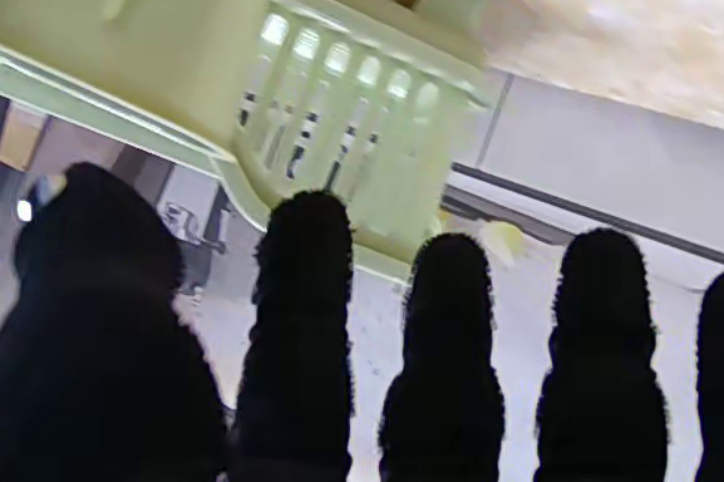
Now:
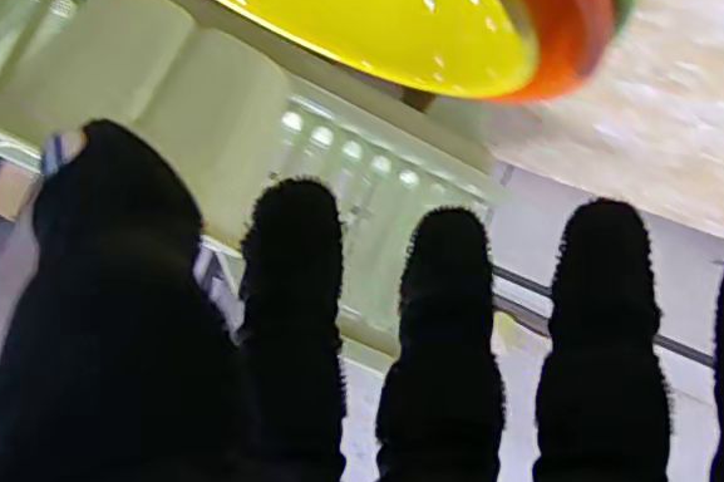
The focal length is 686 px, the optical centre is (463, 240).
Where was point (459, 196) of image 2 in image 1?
[453, 95]
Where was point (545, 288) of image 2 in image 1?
[550, 196]
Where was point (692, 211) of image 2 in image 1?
[694, 102]
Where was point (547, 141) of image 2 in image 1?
[544, 37]
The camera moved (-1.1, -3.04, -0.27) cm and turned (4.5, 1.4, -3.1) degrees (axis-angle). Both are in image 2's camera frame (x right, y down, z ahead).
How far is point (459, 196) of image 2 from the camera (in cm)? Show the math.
Same point in image 1: (453, 95)
Lens distortion: small
Corrected for the turn = (453, 95) rotated by (-4.5, -1.4, 3.1) degrees = (443, 150)
Parallax in y = 150 - 196 = -46 px
Pixels from centre = 150 - 240 = -90 px
Depth = (focal length * move down - pixels from centre * move ahead) / parallax = (686 * (-3.04) - (-90) * (-0.27)) / (-46) = (-2085.44 - 24.3) / (-46) = -2109.74 / (-46) = 45.9 cm
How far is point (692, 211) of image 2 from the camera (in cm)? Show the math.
Same point in image 1: (694, 102)
Lens distortion: small
Corrected for the turn = (694, 102) rotated by (-4.5, -1.4, 3.1) degrees = (678, 170)
Parallax in y = 170 - 211 = -41 px
Pixels from centre = 170 - 240 = -70 px
Depth = (focal length * move down - pixels from centre * move ahead) / parallax = (686 * (-3.04) - (-70) * (-0.27)) / (-41) = (-2085.44 - 18.9) / (-41) = -2104.34 / (-41) = 51.3 cm
